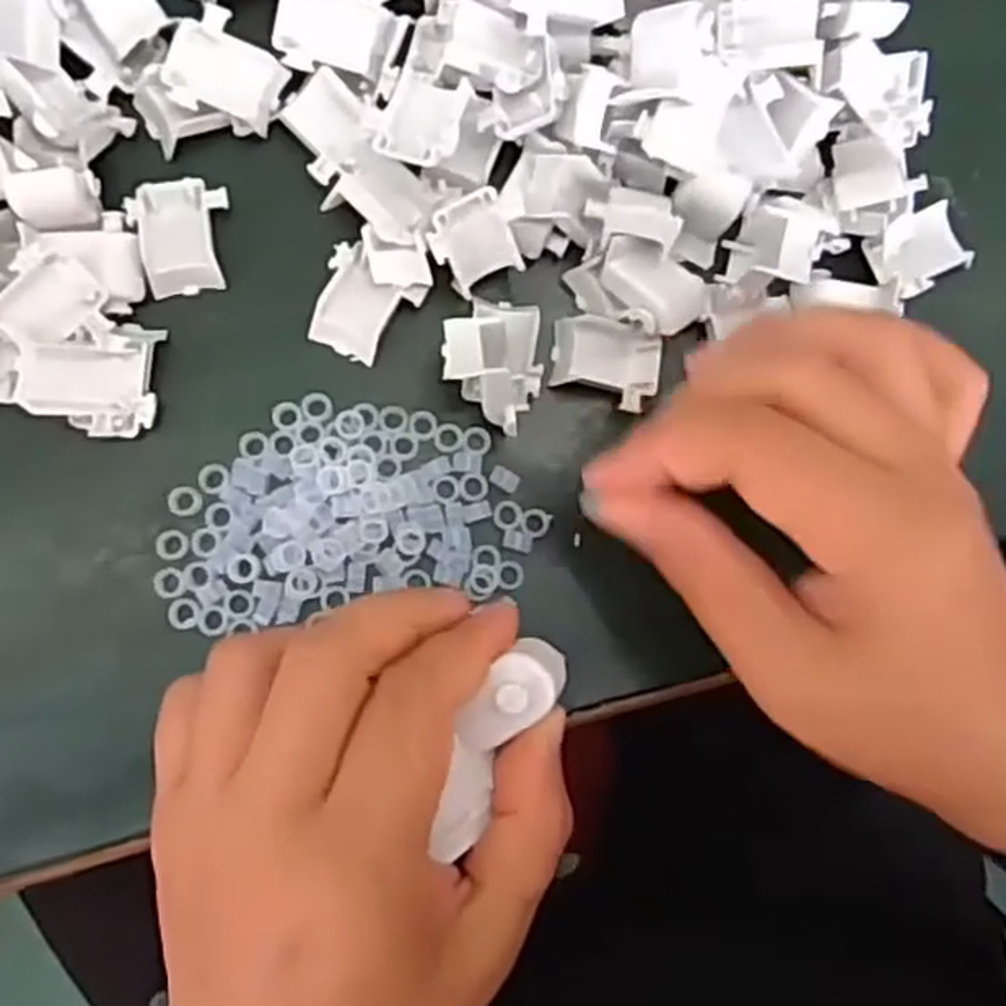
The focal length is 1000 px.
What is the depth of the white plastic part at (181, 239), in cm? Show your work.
Edges: (175, 180), (175, 297)
Real size: about 3.5 cm
Size in pixels = 297 - 180 = 117 px
Distance from the camera = focal length * real size / size in pixels = 1000 * 3.5 / 117 = 29.9 cm
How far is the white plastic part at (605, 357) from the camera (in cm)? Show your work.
Edges: (552, 347), (659, 376)
Real size: about 3.4 cm
Size in pixels = sqrt((659 - 552)^2 + (376 - 347)^2) = 111 px
Distance from the camera = focal length * real size / size in pixels = 1000 * 3.4 / 111 = 30.6 cm
